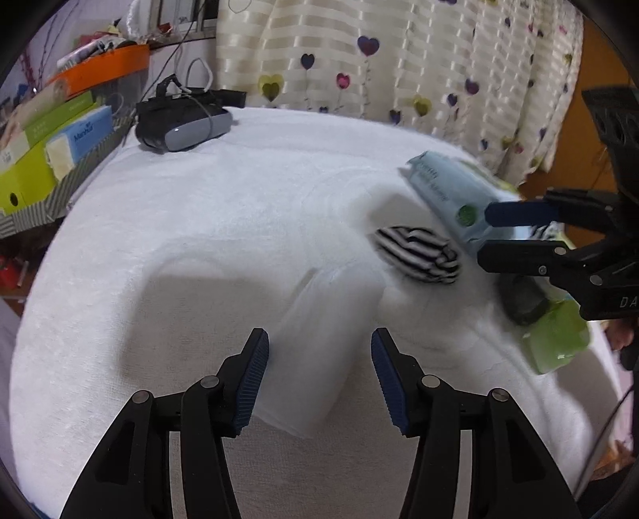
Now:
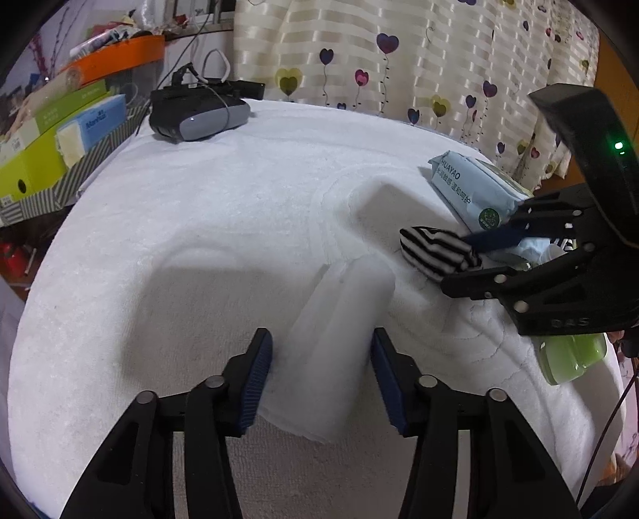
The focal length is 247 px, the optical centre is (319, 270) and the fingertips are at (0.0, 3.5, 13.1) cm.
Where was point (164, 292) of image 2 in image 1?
[154, 298]
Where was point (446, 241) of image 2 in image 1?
[422, 238]
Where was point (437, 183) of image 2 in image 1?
[416, 183]
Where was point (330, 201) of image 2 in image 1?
[309, 206]
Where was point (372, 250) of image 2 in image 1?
[351, 251]
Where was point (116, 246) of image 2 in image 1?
[108, 256]
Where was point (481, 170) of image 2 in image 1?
[458, 168]
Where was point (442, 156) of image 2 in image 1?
[420, 156]
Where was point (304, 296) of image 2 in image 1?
[287, 297]
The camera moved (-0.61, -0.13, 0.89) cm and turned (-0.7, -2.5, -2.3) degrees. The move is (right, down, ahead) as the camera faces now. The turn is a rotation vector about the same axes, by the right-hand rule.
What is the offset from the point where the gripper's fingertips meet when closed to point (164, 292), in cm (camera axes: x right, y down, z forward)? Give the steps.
In image 1: (154, 298)
Lens distortion: too large to triangulate
Depth ≈ 13.2 cm
Right of the camera ≈ -9.7 cm
Down from the camera ≈ 1.4 cm
From the fingertips = (right, down, depth) - fingertips = (-9.7, 1.4, 13.2) - (0.0, 3.5, 13.1) = (-9.7, -2.1, 0.1) cm
Is that point where the fingertips would close? no
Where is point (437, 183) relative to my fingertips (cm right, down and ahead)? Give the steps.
In image 1: (416, 183)
Lens distortion: too large to triangulate
Depth ≈ 26.8 cm
Right of the camera ≈ 14.7 cm
Down from the camera ≈ -10.8 cm
From the fingertips = (right, down, depth) - fingertips = (14.7, -10.8, 26.8) - (0.0, 3.5, 13.1) = (14.7, -14.3, 13.7) cm
Is that point where the fingertips would close? no
